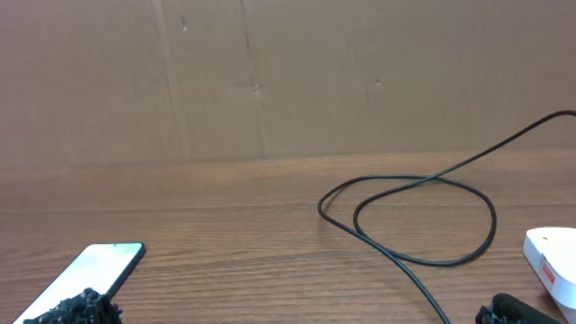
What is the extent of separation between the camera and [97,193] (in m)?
0.612

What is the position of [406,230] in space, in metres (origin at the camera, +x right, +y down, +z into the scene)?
(0.134, 0.077, 0.422)

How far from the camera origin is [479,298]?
1.045ft

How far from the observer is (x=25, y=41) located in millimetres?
655

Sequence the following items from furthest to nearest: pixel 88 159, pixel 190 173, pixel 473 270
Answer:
pixel 88 159
pixel 190 173
pixel 473 270

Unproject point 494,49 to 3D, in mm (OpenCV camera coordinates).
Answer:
(295, -160, 533)

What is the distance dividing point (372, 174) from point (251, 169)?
0.637ft

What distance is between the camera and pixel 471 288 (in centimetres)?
33.1

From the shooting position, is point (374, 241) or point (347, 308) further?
point (374, 241)

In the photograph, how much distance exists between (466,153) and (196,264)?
432 millimetres

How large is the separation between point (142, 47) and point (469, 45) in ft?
1.644

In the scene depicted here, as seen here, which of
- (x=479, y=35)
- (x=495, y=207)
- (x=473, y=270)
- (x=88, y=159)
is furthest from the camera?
(x=88, y=159)

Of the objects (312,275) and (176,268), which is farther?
(176,268)

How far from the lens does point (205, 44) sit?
60.2 centimetres

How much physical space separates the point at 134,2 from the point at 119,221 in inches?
13.11

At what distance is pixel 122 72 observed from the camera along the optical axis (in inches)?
25.44

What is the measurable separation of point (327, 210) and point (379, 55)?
0.250 m

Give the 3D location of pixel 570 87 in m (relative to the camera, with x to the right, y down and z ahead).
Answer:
(0.410, -0.108, 0.533)

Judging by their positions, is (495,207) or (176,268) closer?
(176,268)

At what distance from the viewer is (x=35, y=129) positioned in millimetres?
722

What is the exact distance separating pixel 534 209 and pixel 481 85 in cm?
21.2

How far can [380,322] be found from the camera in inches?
12.22

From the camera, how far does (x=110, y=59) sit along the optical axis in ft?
2.101
